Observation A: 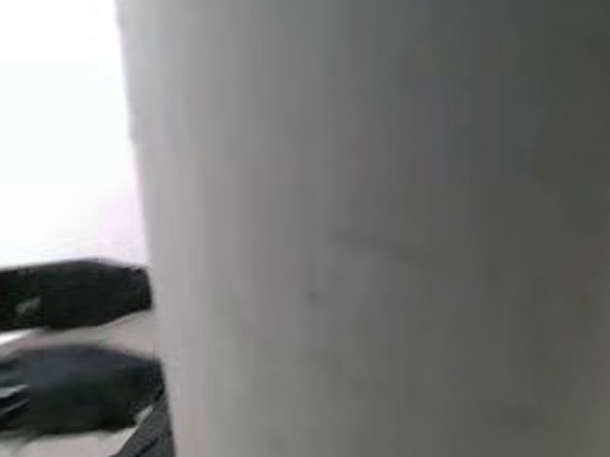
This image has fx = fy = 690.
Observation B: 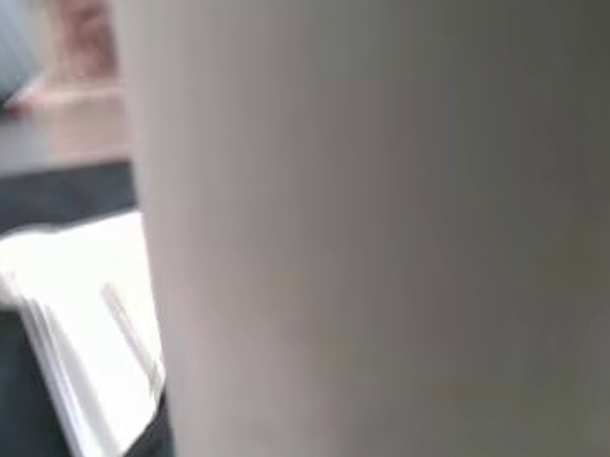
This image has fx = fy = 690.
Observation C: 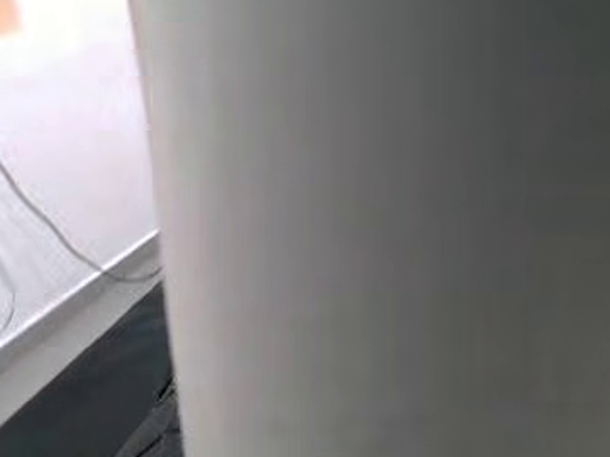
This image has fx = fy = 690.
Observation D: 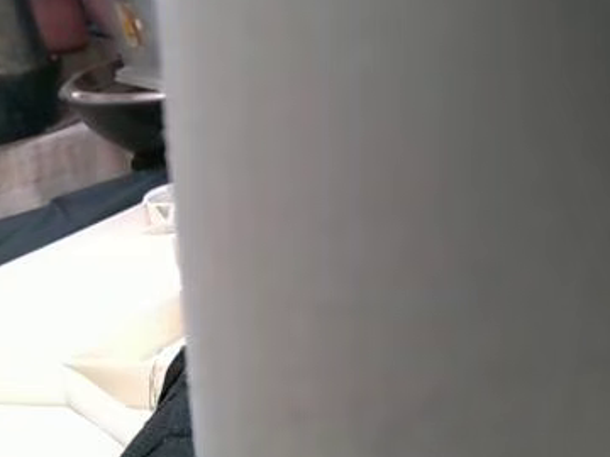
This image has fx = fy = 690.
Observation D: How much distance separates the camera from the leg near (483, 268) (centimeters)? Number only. 4.7
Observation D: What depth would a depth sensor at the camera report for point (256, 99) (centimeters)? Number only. 4.7
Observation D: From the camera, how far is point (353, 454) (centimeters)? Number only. 5.2
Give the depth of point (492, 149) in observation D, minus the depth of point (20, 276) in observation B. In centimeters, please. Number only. -38.2
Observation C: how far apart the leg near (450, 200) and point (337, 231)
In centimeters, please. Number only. 0.8
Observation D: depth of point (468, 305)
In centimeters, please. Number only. 4.8
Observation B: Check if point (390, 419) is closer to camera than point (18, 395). yes
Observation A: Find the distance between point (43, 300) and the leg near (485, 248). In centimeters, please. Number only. 25.6
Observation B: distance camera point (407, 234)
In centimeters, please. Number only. 4.6
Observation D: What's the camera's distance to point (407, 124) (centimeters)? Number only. 4.5
